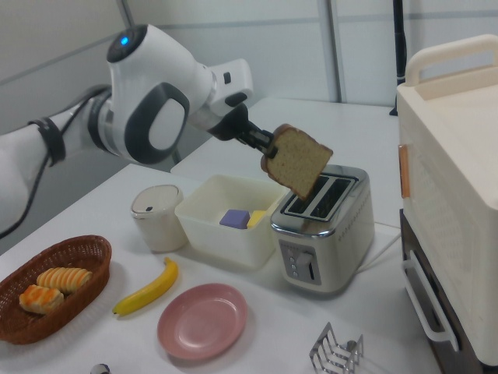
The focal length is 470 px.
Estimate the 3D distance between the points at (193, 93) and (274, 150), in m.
0.24
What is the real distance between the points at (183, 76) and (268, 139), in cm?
19.5
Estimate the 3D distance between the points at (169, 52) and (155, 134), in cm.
11.0
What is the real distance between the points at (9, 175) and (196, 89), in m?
0.28
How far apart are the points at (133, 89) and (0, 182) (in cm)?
20.3
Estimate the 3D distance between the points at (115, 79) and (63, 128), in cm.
11.1
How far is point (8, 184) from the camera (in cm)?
50.9
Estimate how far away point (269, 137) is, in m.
0.78
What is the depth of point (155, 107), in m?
0.62
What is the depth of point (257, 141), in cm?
83.1
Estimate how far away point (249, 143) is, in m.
0.82
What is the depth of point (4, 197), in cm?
50.3
